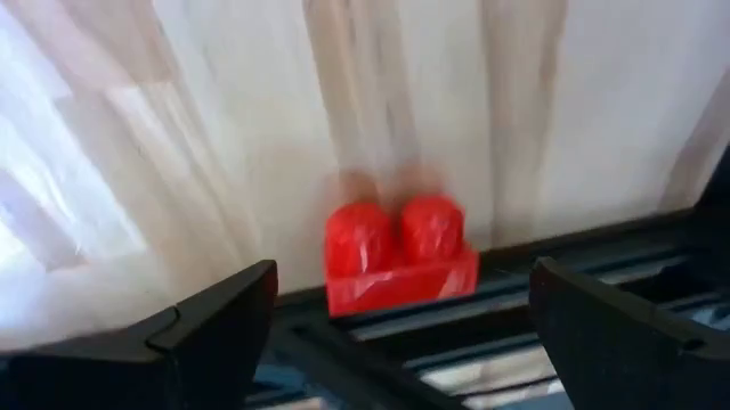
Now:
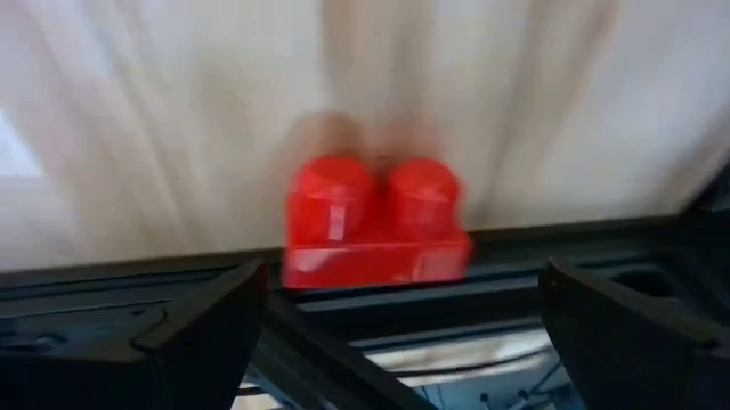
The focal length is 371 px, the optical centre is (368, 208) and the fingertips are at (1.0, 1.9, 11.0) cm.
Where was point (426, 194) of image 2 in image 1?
[432, 223]
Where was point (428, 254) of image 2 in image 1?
[443, 273]
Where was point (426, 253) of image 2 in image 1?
[440, 272]
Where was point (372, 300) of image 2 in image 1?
[412, 321]
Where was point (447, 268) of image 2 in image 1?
[462, 284]
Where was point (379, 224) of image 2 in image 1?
[397, 254]
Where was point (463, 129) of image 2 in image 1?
[458, 165]
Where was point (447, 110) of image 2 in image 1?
[440, 152]
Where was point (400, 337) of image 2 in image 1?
[447, 354]
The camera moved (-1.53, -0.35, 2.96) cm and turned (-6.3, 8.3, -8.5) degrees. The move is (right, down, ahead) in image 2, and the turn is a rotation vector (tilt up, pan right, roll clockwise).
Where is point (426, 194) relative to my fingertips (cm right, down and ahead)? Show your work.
Same point in image 1: (432, 223)
Lens distortion: small
With the camera's turn undone = (432, 223) rotated by (6.3, -8.3, 8.5) degrees = (378, 188)
Shift in x = 378 - 426 = -48 px
Pixels from centre = 378 - 368 = 10 px
Depth = (focal length × move right - pixels from centre × move ahead) / shift = (371 × (-1.53) - 10 × 2.96) / (-48) = (-567.63 - 29.6) / (-48) = -597.23 / (-48) = 12.4 cm
Right of the camera = (x - centre x) × depth / focal length = (426 - 368) × 12.4 / 371 = 1.9 cm
Down from the camera = (y - centre y) × depth / focal length = (194 - 208) × 12.4 / 371 = -0.5 cm
Offset = (right, down, depth) - fingertips = (1.9, -0.5, 12.4) - (1.0, 1.9, 11.0) = (0.9, -2.4, 1.4) cm
Would closing now pinch that exact spot? no
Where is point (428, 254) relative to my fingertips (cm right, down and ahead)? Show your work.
Same point in image 1: (443, 273)
Lens distortion: small
With the camera's turn undone = (443, 273) rotated by (6.3, -8.3, 8.5) degrees = (381, 237)
Shift in x = 381 - 428 = -47 px
Pixels from centre = 381 - 368 = 13 px
Depth = (focal length × move right - pixels from centre × move ahead) / shift = (371 × (-1.53) - 13 × 2.96) / (-47) = (-567.63 - 38.48) / (-47) = -606.11 / (-47) = 12.9 cm
Right of the camera = (x - centre x) × depth / focal length = (428 - 368) × 12.9 / 371 = 2.1 cm
Down from the camera = (y - centre y) × depth / focal length = (254 - 208) × 12.9 / 371 = 1.6 cm
Offset = (right, down, depth) - fingertips = (2.1, 1.6, 12.9) - (1.0, 1.9, 11.0) = (1.1, -0.3, 1.9) cm
Would closing now pinch that exact spot? no
